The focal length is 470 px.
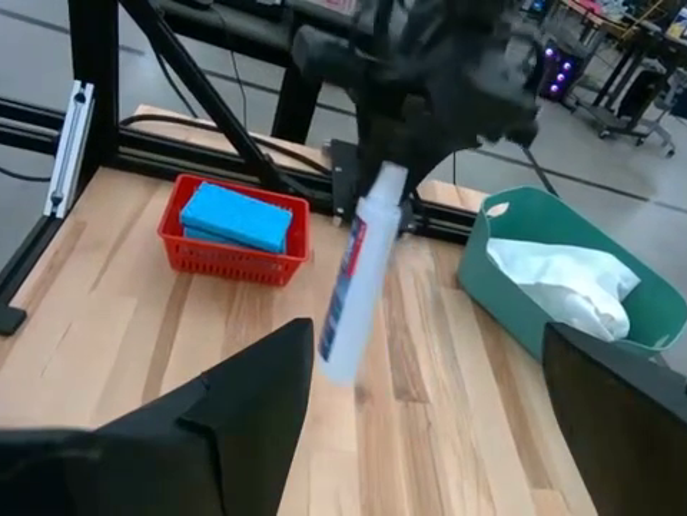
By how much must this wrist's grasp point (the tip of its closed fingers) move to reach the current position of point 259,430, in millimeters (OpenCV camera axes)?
(-34, 9, -31)

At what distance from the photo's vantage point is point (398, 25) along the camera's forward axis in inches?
11.57

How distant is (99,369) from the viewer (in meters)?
0.419

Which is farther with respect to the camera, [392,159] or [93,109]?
[93,109]

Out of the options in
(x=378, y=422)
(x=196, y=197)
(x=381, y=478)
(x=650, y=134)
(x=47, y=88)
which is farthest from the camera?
(x=650, y=134)

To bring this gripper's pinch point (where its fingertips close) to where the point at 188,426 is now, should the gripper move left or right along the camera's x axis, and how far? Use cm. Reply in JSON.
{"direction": "left", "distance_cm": 4.1}

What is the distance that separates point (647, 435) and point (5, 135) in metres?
0.711

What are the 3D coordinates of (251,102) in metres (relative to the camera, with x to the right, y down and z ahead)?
(-0.506, -0.864, 2.645)

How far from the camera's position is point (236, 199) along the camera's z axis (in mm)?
529

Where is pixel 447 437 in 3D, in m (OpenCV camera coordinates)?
(0.106, 0.182, 0.461)

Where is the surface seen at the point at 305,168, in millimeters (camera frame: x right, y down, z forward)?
(-58, -141, 746)

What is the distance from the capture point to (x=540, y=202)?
673 millimetres

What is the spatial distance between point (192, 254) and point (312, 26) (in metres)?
0.634

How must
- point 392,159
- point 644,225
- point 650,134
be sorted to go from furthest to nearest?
point 650,134 → point 644,225 → point 392,159

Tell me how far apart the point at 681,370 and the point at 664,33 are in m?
3.384

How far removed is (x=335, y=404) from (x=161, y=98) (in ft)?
7.814

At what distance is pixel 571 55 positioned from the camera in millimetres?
4609

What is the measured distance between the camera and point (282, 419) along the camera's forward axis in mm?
86

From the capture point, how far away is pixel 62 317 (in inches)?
17.53

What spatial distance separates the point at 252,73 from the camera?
9.456 feet

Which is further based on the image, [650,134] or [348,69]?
[650,134]

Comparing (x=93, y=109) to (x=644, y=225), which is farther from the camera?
(x=644, y=225)

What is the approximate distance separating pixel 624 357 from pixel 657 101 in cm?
562.0

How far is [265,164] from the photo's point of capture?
2.034 ft

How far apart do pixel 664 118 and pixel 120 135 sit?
6.586m

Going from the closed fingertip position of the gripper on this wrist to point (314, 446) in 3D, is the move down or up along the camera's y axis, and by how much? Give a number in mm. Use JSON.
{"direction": "down", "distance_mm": 149}

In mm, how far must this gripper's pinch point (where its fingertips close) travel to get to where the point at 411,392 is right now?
406
